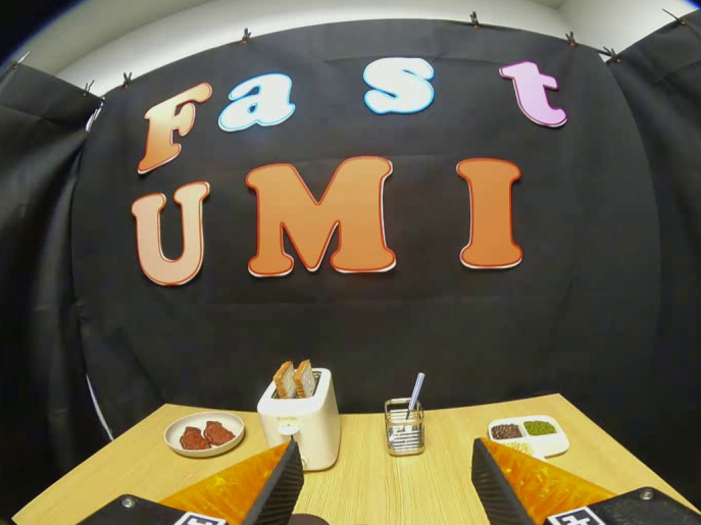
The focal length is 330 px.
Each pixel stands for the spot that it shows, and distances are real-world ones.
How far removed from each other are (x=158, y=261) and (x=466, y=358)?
2.956ft

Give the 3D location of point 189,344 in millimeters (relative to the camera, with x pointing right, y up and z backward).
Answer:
(-468, -248, -854)

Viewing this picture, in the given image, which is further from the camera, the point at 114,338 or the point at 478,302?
the point at 114,338

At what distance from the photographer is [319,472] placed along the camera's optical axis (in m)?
0.468

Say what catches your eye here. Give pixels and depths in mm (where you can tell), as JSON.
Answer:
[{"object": "divided white tray", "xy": [530, 434], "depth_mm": 487}, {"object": "wire holder", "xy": [404, 426]}, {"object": "white toaster", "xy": [303, 418], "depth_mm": 480}]

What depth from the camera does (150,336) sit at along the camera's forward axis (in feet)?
2.915

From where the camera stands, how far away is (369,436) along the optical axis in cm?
60.1

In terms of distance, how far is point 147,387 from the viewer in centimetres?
89.0

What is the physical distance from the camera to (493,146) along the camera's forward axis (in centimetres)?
75.4

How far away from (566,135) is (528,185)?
255mm

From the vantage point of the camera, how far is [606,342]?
0.667 m

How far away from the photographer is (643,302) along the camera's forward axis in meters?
0.650

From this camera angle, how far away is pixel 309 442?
0.477 meters

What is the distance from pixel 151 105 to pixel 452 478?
1.498 metres

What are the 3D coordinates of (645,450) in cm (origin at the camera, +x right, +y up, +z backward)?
(86.7, -59.9, -53.0)

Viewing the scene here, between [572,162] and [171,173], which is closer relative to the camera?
[572,162]

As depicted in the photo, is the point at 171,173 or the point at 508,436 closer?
the point at 508,436

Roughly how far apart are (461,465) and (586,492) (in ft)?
1.713
